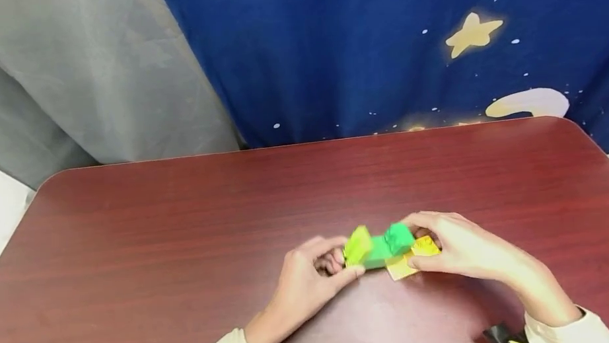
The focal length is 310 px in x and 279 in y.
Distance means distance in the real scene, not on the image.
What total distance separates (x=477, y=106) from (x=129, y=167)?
660 millimetres

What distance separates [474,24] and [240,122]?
386mm

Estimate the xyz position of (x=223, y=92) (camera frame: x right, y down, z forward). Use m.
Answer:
(-0.123, -0.133, 0.467)

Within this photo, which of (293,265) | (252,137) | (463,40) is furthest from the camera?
(252,137)

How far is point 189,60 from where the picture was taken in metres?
0.41

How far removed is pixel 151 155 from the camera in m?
0.59

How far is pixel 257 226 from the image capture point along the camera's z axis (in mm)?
493

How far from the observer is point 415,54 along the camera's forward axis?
1.386ft

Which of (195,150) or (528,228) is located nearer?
(528,228)

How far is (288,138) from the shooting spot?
0.59 m

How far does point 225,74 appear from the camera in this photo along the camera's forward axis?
43.8 cm

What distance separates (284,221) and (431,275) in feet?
0.73

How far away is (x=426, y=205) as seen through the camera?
0.49m

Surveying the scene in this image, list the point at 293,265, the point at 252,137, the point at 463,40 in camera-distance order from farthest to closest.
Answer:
the point at 252,137, the point at 463,40, the point at 293,265

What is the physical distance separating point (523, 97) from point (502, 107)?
37 mm

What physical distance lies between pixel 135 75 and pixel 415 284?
492 millimetres

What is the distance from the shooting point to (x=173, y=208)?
52.5cm

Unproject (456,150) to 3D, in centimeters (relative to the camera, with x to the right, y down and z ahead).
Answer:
(27.1, -4.1, 54.6)

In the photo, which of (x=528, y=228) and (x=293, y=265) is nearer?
(x=293, y=265)

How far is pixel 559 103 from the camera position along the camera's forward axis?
53.9cm

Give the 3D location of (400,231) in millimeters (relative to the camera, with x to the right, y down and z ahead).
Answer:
(119, 81, 390)

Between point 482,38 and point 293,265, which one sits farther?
point 482,38

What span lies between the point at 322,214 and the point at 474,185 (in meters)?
0.25
